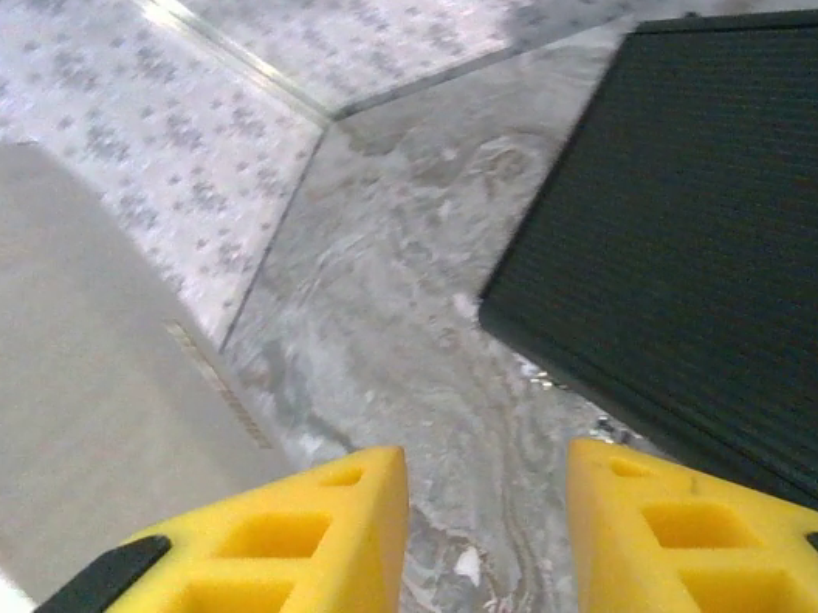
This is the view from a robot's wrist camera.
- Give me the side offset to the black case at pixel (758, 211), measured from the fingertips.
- right 4.4 inches
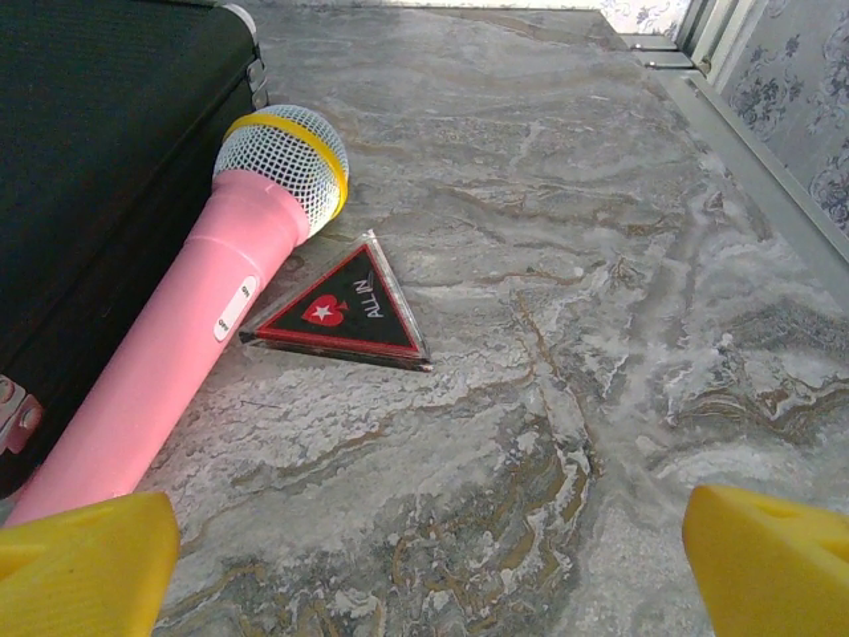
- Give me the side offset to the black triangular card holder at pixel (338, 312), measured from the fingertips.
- left 1.3 inches
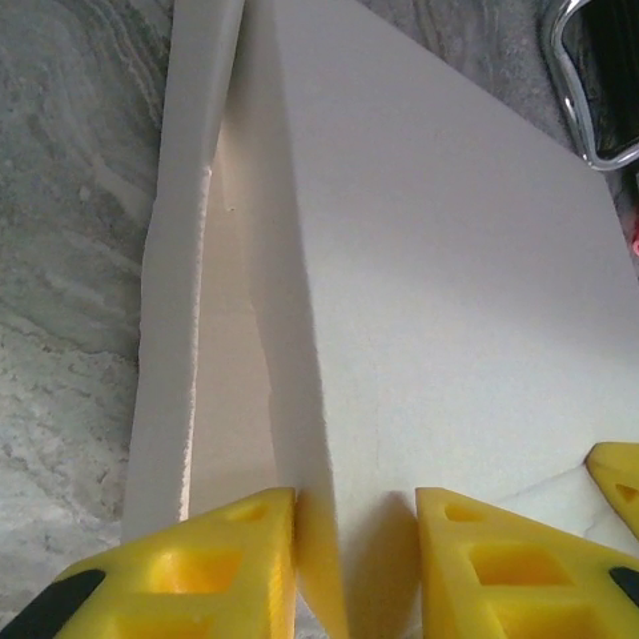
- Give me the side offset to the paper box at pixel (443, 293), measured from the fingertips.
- right 0.8 inches
